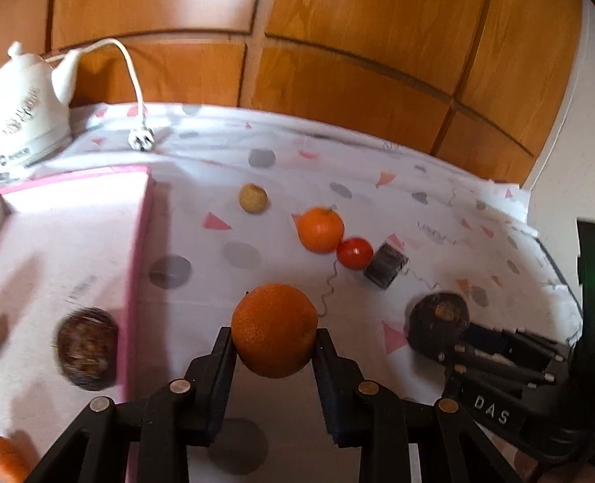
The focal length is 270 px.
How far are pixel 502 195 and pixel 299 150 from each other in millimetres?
490

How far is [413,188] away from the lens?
1.197 ft

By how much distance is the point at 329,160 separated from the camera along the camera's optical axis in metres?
0.32

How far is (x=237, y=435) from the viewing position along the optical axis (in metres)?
0.11

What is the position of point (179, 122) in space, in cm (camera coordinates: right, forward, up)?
(-17.5, 36.2, 18.8)

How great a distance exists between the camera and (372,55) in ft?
1.20

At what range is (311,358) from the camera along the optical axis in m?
0.11

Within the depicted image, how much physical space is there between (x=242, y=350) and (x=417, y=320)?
13.2cm

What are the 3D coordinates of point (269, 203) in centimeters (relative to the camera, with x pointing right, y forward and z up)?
(-2.7, 26.4, 3.7)

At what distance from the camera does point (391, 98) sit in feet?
1.39

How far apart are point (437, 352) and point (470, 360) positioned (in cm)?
3.1

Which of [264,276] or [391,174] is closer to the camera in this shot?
[264,276]

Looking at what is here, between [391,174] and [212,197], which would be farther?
[391,174]

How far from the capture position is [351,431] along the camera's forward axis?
6.1cm

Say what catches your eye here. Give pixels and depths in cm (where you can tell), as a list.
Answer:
- carrot (5, 461)
- pink tray (140, 238)
- white teapot-shaped kettle (21, 105)
- dark round fruit (87, 346): 9.2 cm

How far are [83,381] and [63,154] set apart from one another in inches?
13.60

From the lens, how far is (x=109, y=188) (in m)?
0.20
